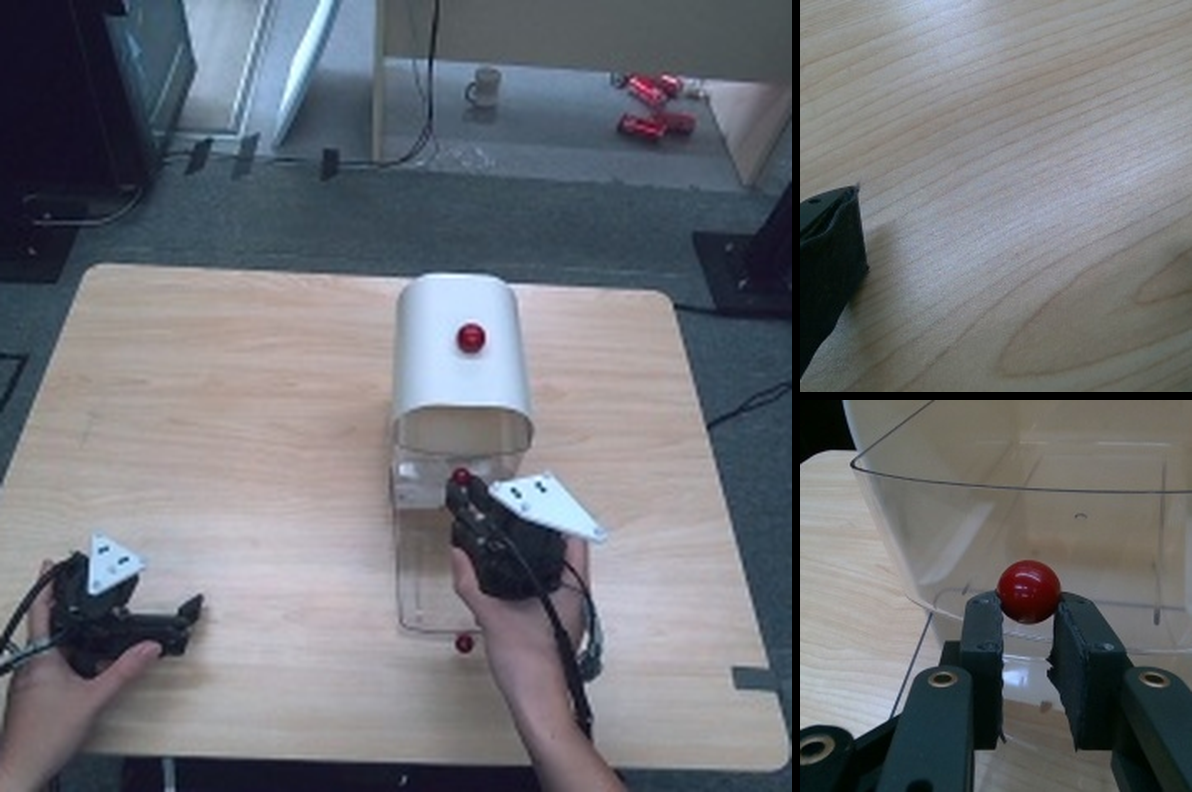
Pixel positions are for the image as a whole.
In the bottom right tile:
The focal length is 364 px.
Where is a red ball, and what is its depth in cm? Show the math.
Pixel: (1029, 592)
Endpoints: (997, 592), (1061, 592)
Span in pixels = 1061 − 997 = 64 px
True span ≈ 1.9 cm
Distance = focal length × true span ÷ span in pixels = 364 × 1.9 ÷ 64 = 10.8 cm
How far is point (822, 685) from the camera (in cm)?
25.8
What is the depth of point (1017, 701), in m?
0.229
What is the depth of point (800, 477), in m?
0.523
